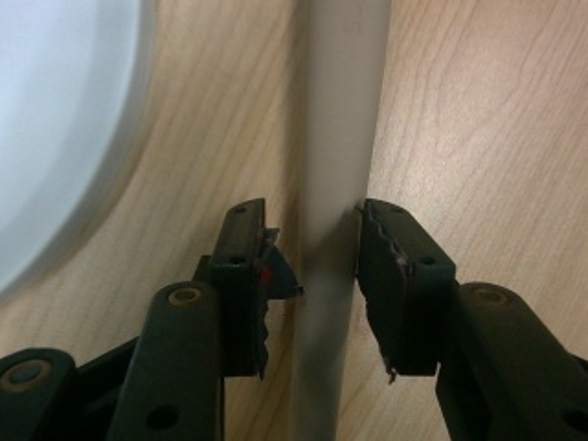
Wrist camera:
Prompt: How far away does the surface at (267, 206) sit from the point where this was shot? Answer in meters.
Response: 0.123 m.

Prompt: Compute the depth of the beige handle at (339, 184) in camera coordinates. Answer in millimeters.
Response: 96 mm.

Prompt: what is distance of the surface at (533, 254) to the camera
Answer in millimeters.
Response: 127 mm.

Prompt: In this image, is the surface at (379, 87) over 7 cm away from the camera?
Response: Yes.

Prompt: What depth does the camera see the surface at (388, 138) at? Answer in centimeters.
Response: 12.3 cm.

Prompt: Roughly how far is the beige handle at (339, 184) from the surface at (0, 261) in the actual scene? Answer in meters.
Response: 0.096 m.

